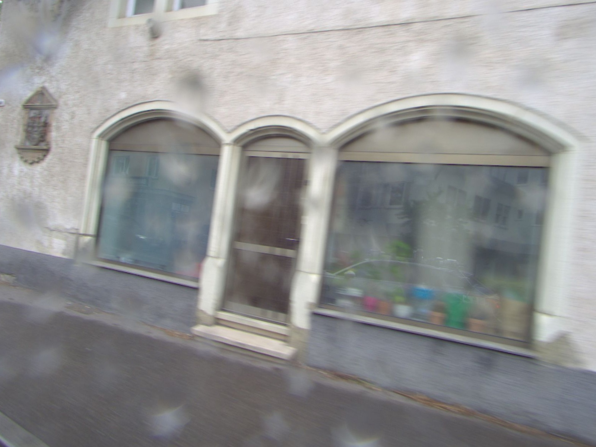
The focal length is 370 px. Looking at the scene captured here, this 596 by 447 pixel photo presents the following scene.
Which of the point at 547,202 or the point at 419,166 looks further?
the point at 419,166

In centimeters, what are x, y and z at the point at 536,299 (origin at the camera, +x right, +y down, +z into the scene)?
(226, 70, 357)

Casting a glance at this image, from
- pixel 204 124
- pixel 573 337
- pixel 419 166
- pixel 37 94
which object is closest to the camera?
pixel 573 337

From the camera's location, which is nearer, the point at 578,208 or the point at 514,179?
the point at 578,208

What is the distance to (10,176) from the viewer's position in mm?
6034

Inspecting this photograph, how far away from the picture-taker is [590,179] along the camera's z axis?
10.7 ft

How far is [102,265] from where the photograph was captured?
17.2ft

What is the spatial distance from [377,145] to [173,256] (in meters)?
3.31

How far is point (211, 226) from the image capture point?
16.4 feet

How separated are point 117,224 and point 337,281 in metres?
3.79

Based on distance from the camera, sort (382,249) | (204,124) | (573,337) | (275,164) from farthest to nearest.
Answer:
(275,164) > (204,124) > (382,249) > (573,337)

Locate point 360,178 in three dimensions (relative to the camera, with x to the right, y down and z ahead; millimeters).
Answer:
(776, -528, 4608)

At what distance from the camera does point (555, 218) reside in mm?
3460

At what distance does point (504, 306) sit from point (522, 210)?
1.05 m

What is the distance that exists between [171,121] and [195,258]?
6.23ft

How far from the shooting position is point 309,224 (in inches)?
163

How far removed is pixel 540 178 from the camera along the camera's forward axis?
3.67m

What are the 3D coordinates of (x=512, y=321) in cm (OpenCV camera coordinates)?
(211, 92, 366)

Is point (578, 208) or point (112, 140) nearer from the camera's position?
point (578, 208)

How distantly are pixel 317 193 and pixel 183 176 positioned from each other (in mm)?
2469

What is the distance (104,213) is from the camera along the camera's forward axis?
5574mm

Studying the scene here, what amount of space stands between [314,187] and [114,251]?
3621 mm

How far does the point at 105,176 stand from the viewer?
553cm
